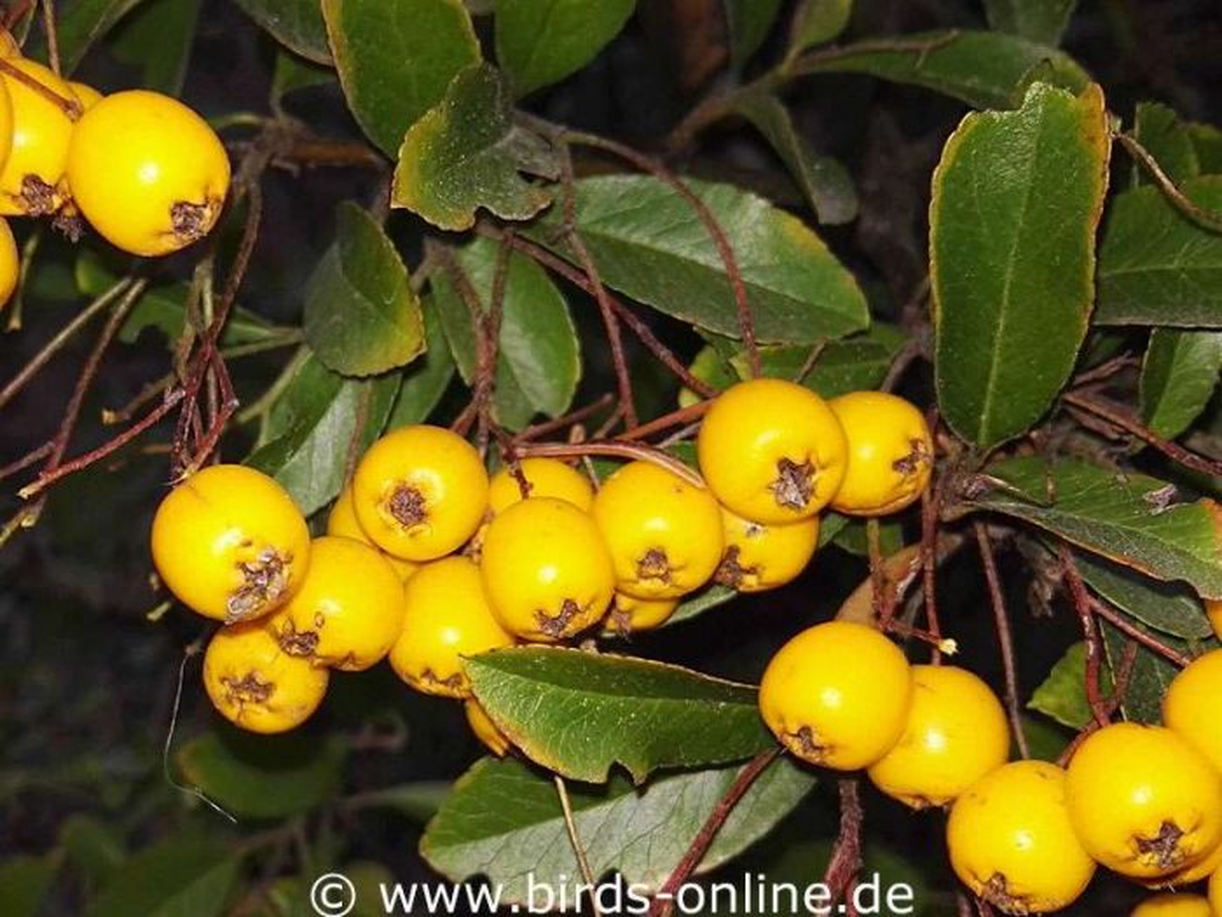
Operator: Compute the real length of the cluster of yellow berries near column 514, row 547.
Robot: 3.9 centimeters
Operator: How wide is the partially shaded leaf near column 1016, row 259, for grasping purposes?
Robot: 0.9 centimeters
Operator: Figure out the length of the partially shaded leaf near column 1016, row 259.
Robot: 1.9 centimeters
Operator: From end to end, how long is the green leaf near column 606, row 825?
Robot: 2.3 centimeters
